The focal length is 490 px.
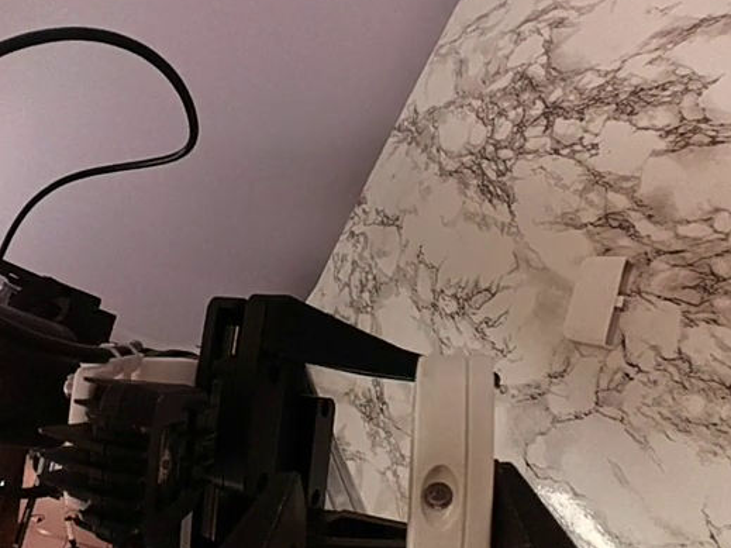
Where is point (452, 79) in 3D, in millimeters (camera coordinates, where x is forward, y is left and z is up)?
(578, -111, 247)

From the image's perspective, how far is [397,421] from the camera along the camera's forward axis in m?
0.421

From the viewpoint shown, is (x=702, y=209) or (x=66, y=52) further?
(x=66, y=52)

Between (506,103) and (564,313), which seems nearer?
(564,313)

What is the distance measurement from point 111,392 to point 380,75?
2.393ft

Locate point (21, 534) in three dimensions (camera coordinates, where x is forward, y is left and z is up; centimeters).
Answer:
(259.8, 251.9, -193.8)

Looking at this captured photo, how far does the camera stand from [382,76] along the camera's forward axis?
731 millimetres

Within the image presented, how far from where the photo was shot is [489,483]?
79mm

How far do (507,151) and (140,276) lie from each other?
588mm

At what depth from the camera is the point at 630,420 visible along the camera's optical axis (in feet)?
0.740

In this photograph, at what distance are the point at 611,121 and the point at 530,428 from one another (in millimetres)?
223

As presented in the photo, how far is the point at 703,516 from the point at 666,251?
0.146 m

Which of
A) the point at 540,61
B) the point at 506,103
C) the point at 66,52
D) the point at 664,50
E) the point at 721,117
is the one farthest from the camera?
the point at 66,52

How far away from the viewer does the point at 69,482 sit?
80mm

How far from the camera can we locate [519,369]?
317 mm

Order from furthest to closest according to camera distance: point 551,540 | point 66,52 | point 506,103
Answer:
point 66,52 > point 506,103 > point 551,540

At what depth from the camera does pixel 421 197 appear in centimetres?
54.0

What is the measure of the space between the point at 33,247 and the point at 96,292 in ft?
0.427

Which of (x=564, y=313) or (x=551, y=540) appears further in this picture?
(x=564, y=313)

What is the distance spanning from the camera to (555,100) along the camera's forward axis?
1.240 feet

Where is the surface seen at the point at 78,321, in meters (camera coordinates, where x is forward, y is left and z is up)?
(0.230, 0.155, -0.027)

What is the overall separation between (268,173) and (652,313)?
0.608 m

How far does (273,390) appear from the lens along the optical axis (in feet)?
0.528
